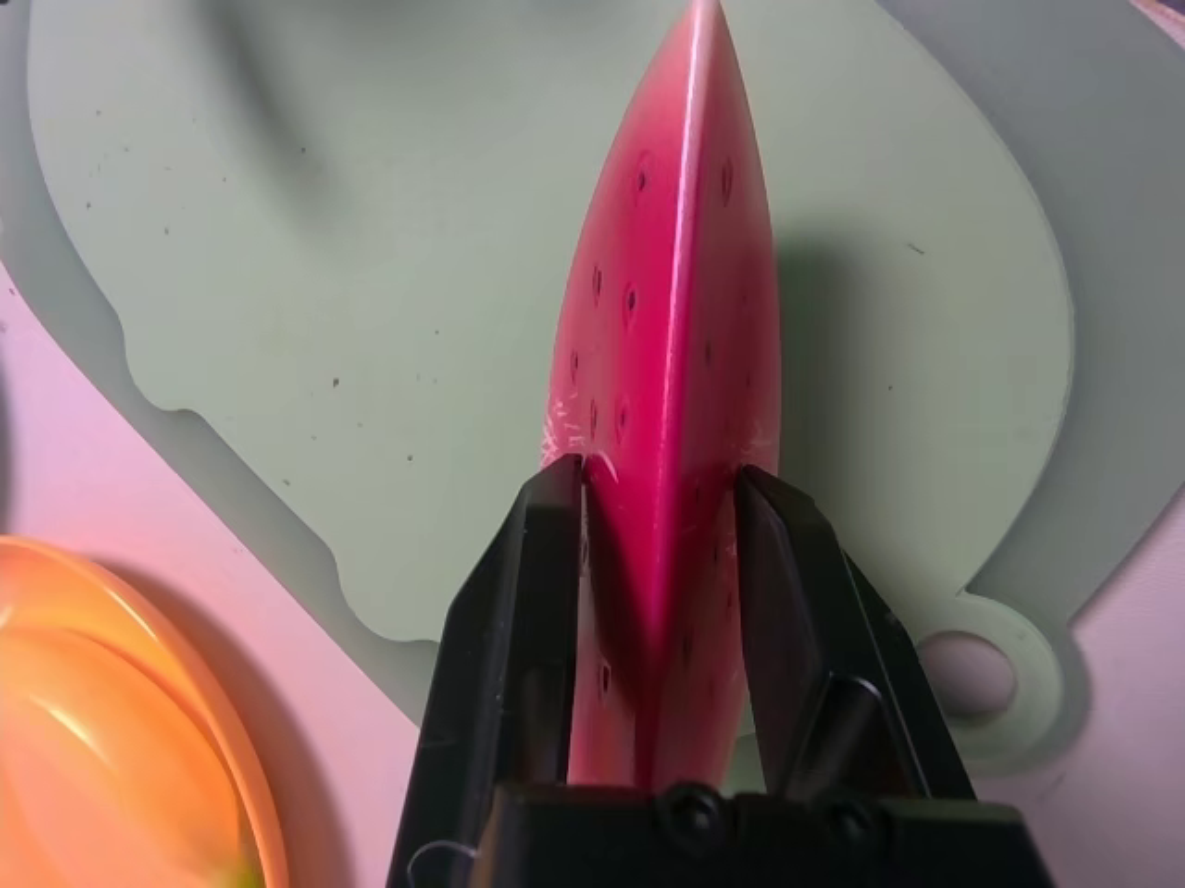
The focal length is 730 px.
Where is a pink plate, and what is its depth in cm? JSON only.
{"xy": [669, 361], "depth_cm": 9.8}
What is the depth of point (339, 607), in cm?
21.6
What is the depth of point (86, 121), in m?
0.229
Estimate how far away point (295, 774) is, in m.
0.233
